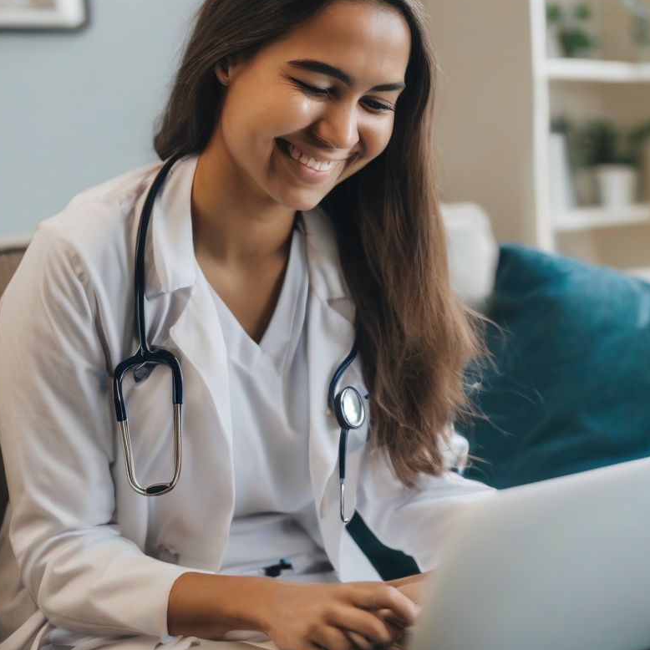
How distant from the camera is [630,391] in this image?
169 centimetres

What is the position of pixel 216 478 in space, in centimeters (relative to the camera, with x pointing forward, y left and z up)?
(117, 12, -17)

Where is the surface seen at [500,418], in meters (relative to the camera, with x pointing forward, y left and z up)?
(1.70, -0.28, -0.15)

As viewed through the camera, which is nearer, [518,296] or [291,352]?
[291,352]

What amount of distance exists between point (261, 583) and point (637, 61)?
2.59 meters

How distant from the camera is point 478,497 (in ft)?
4.33

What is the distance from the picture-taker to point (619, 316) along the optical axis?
1.76m

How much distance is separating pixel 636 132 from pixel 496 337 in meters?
1.63

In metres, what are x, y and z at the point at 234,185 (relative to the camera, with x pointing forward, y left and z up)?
(1.25, 0.11, 0.17)

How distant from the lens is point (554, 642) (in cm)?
82

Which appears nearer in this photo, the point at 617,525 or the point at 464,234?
the point at 617,525

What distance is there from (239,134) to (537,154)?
162cm

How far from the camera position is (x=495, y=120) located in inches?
107

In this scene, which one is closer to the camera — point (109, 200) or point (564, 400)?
point (109, 200)

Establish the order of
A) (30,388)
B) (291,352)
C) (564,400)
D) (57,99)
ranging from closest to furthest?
(30,388)
(291,352)
(564,400)
(57,99)

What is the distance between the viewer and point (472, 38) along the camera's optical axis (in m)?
2.74

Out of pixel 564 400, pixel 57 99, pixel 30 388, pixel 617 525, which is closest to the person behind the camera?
pixel 617 525

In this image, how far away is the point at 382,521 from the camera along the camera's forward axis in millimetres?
1378

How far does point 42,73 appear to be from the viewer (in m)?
2.12

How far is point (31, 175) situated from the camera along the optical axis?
6.98 feet

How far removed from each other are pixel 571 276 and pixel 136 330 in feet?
2.98

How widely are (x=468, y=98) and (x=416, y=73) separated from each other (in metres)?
1.57

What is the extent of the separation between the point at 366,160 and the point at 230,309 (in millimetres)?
242
